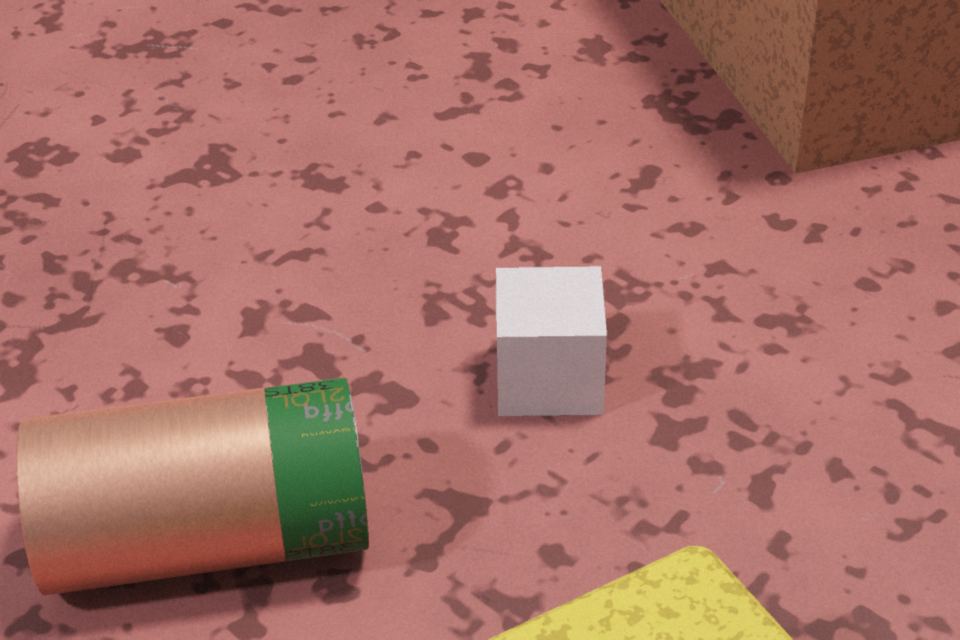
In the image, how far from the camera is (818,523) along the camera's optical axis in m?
0.33

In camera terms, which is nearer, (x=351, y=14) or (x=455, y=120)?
(x=455, y=120)

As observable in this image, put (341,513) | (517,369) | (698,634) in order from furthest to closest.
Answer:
(517,369) > (341,513) > (698,634)

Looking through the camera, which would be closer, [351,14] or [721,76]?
[721,76]

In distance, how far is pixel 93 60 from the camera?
0.46 meters

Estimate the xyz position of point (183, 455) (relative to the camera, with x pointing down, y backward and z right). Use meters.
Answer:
(0.024, -0.300, -0.053)

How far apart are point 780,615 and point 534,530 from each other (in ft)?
0.16

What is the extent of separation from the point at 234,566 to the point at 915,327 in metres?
0.16

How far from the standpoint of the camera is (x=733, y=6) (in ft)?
1.41

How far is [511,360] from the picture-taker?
0.34 metres

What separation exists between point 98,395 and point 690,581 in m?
0.15

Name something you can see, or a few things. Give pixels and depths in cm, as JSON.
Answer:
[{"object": "cube", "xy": [550, 341], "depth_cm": 33.7}]

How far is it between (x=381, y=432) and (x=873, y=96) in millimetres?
152

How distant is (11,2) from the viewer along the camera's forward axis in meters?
0.49

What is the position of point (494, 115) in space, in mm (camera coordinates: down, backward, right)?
(-54, -437, 4)

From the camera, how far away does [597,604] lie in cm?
26.8

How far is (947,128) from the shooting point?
42.1 centimetres

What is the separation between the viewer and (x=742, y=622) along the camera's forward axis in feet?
0.87
